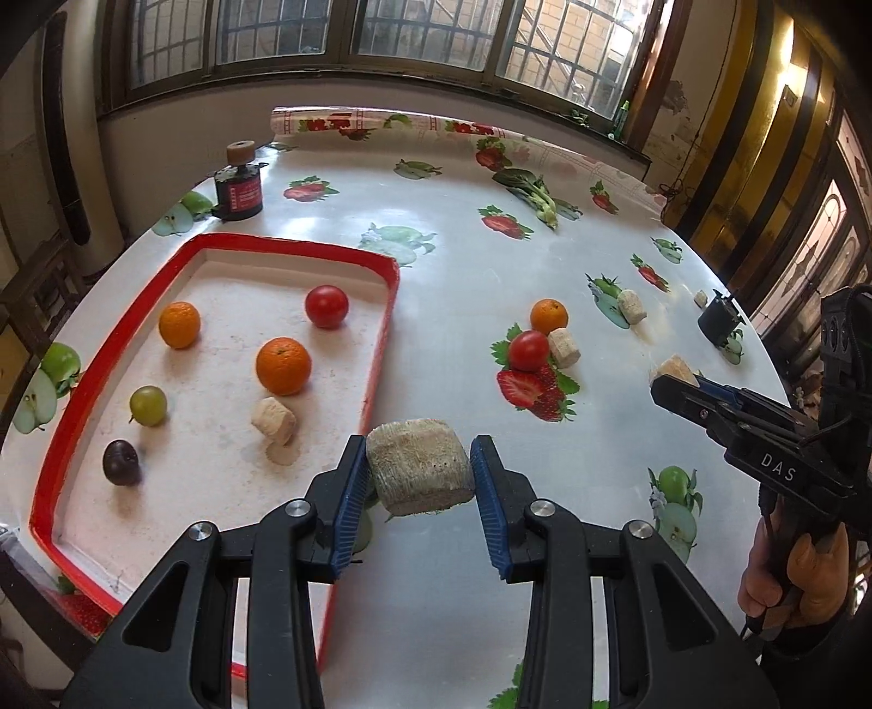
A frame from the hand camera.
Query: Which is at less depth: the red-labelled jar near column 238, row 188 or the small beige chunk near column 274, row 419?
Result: The small beige chunk
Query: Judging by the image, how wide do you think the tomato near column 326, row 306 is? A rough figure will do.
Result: Approx. 33 mm
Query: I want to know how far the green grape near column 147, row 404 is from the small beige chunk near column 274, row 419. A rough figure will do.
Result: Approx. 91 mm
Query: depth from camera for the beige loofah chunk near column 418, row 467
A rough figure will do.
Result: Approx. 100 mm
